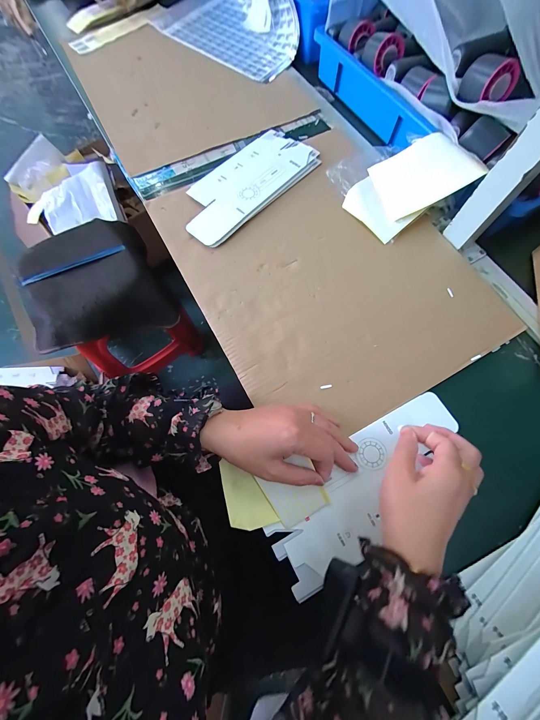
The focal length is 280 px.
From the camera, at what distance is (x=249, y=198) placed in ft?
1.58

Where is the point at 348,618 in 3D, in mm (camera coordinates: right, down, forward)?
(69, 225, 244)

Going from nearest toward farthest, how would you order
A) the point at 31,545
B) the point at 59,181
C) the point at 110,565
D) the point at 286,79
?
1. the point at 31,545
2. the point at 110,565
3. the point at 286,79
4. the point at 59,181

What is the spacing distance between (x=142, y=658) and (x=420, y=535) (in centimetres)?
22.1

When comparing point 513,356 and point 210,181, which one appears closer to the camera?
point 513,356

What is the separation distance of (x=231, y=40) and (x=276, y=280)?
691 millimetres

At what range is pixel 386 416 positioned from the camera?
37.4 centimetres

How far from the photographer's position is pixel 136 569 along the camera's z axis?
205 mm

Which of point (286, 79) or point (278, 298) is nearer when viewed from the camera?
point (278, 298)

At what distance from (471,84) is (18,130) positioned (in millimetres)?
2374

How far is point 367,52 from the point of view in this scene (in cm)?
51.8

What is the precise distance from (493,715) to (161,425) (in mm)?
378

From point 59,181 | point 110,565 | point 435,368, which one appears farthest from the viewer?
point 59,181

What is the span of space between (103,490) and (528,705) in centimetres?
37.4

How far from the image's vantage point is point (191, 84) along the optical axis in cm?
62.8

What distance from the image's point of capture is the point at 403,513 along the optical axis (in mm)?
242

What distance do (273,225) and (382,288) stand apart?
0.21m

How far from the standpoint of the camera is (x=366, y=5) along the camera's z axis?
0.56 metres

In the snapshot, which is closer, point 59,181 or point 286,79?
point 286,79

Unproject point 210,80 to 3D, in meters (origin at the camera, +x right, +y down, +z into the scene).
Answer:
(-0.134, -0.624, 0.629)

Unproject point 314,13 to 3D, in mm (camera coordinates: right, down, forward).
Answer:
(88, -687, 557)

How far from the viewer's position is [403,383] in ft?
1.29

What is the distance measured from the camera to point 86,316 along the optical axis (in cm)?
71.3
